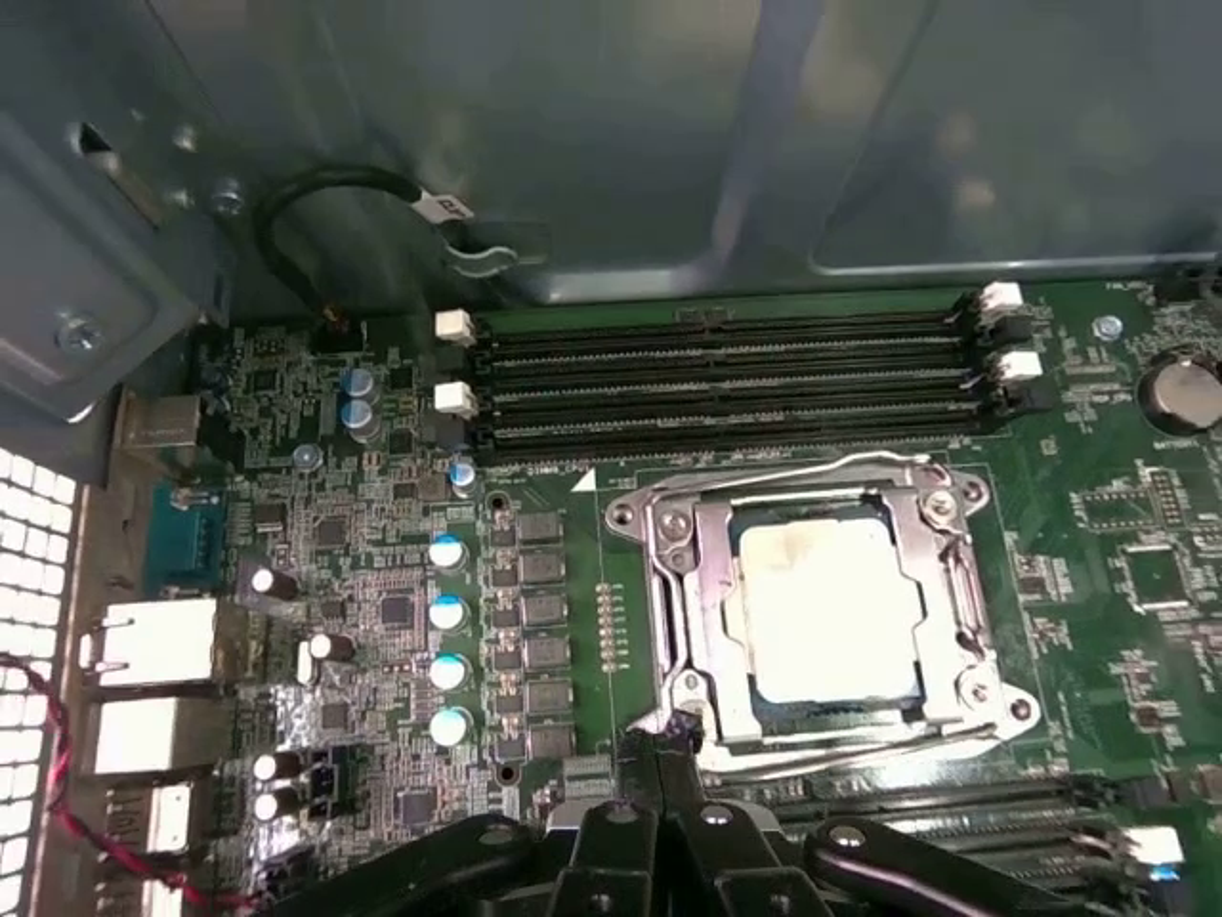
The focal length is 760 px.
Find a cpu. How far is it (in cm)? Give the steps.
Location: (835, 606)
Edge pixels: (726, 614), (922, 607)
Size in the image = √((922 − 726)² + (614 − 607)²) = 196 px
Physical size ≈ 5.0 cm
Depth = focal length × physical size / size in the image = 760 × 5.0 / 196 = 19.4 cm
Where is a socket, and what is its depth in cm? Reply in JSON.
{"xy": [659, 554], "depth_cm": 19.3}
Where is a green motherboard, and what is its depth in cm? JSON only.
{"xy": [1129, 478], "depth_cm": 20.9}
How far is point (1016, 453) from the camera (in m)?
0.210
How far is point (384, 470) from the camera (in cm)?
20.3
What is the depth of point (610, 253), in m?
0.204
